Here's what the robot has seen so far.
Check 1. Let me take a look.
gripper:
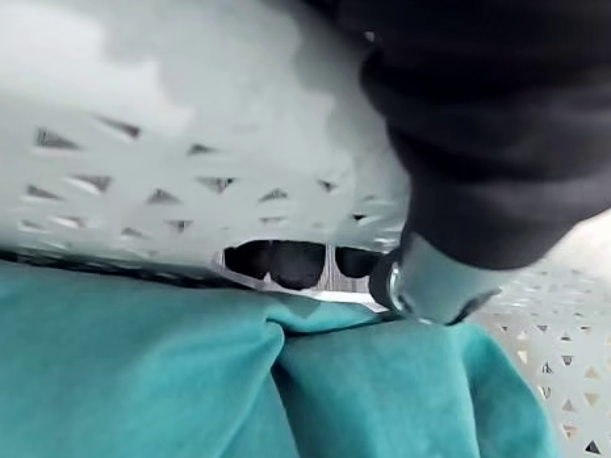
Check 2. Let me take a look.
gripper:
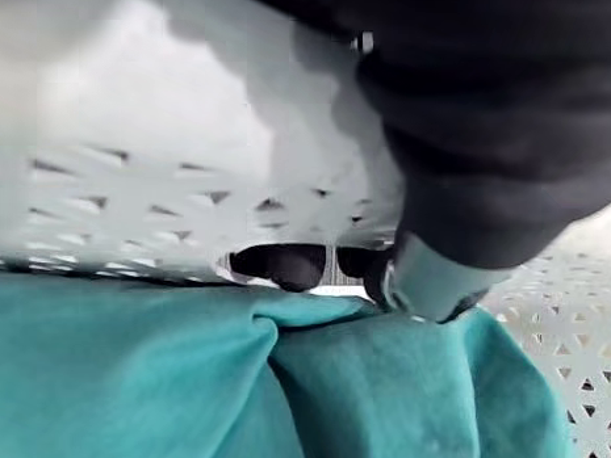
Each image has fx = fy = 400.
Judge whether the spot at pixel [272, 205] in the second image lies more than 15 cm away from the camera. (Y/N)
N
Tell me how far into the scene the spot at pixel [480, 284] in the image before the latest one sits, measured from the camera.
about 7.9 cm
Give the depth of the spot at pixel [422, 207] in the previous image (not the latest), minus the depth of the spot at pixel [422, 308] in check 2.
-3.5 cm
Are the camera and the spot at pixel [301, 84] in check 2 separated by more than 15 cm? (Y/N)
N
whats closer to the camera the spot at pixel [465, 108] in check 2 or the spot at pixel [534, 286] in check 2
the spot at pixel [465, 108] in check 2
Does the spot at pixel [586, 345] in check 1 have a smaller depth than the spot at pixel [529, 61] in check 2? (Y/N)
N
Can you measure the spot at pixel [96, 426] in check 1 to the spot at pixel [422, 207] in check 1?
about 9.3 cm
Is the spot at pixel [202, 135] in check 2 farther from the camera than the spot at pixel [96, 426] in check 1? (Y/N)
N
